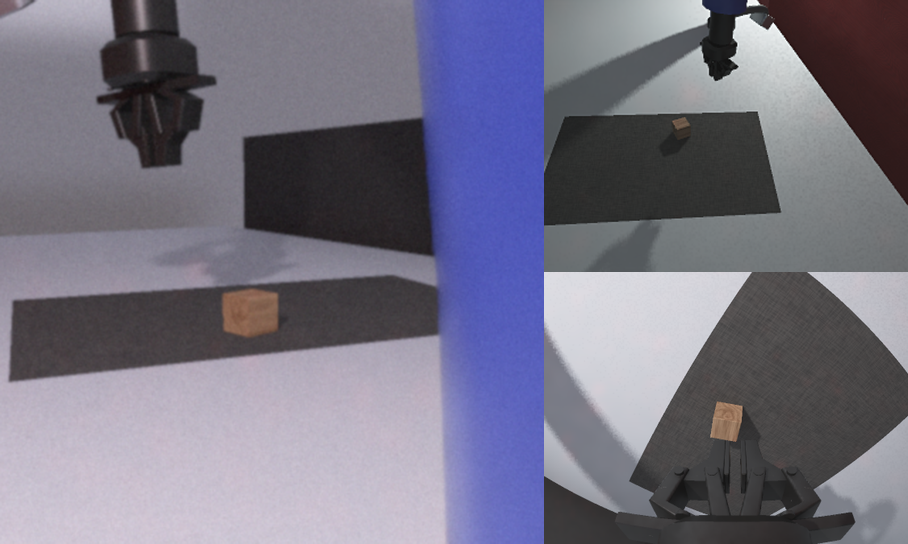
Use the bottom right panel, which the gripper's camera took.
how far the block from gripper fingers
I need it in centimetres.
11.6 centimetres
